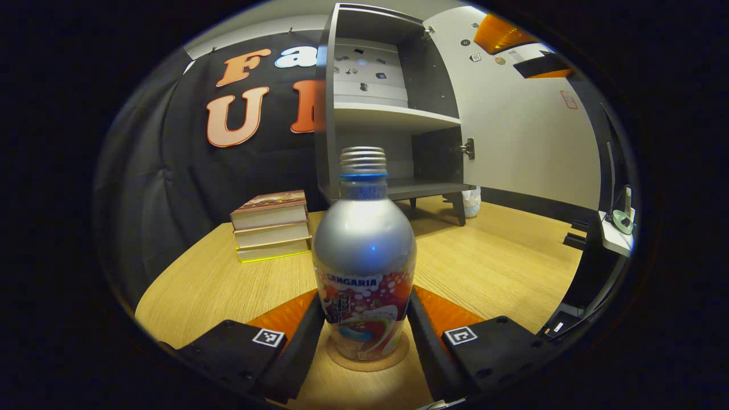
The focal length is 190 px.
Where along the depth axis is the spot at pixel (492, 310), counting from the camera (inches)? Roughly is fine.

7 in.

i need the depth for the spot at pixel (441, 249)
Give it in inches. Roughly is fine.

15 in.

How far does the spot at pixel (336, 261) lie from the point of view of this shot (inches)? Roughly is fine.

3 in.

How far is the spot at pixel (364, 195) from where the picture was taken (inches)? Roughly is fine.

4 in.

